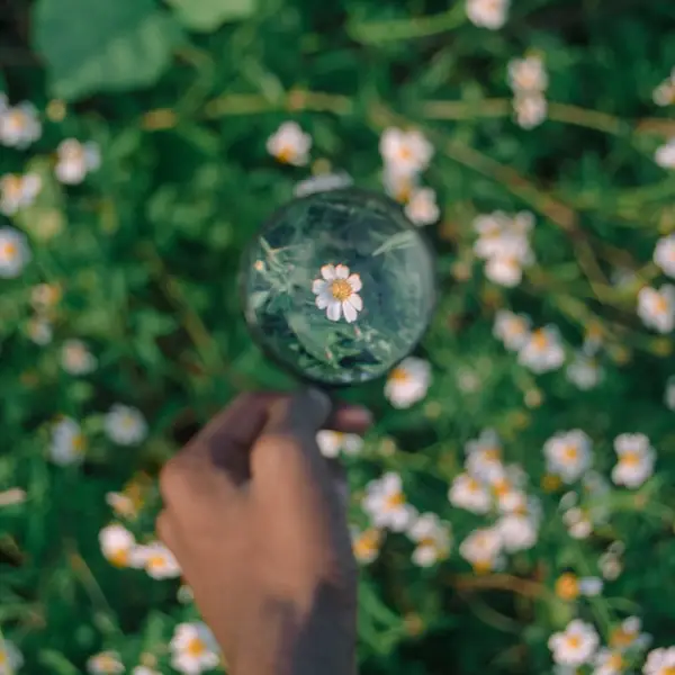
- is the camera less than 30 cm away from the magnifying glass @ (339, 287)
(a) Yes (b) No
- b
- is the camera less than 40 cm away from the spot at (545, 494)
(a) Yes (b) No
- b
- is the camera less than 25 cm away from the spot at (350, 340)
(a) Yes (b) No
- b
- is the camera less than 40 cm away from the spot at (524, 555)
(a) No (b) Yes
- a
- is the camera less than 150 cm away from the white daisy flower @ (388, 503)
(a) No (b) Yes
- b
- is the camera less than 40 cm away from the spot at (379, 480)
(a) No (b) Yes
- a
